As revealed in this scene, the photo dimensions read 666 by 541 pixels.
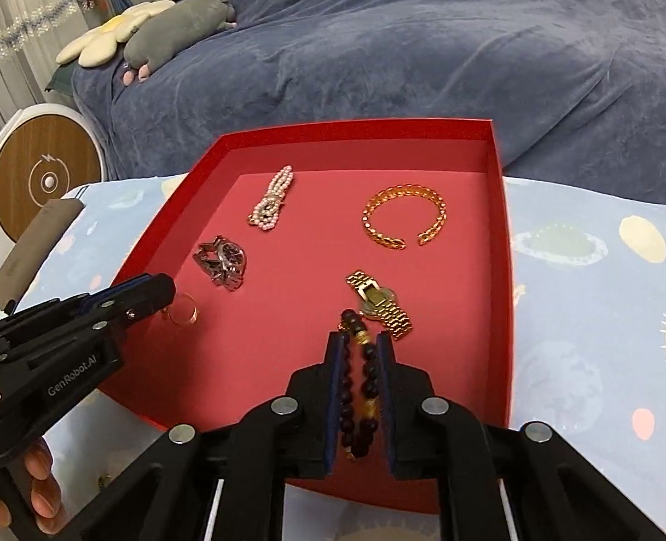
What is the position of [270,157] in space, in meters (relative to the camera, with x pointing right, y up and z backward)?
(-0.059, 0.103, -0.293)

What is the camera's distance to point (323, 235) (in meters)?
0.244

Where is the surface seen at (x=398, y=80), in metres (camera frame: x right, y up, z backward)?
(0.122, 0.365, -0.567)

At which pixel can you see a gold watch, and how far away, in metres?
(380, 306), 0.186 metres

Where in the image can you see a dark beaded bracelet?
(357,390)

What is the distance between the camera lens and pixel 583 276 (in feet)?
0.561

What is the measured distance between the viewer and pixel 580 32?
43.4cm

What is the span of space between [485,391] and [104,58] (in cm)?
132.6

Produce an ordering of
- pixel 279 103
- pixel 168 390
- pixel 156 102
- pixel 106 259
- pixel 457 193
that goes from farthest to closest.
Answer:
pixel 156 102, pixel 279 103, pixel 106 259, pixel 457 193, pixel 168 390

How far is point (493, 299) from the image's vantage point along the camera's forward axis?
169 millimetres

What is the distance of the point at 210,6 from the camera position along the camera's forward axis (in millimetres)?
838

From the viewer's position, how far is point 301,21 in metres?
0.763

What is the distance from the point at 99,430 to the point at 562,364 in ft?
0.998

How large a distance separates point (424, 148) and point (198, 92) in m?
0.735

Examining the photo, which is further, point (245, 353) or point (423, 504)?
point (245, 353)

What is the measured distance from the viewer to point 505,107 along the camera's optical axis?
0.513m

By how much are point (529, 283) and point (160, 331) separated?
0.834 feet

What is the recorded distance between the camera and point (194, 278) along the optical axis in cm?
25.0

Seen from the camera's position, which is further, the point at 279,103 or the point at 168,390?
the point at 279,103
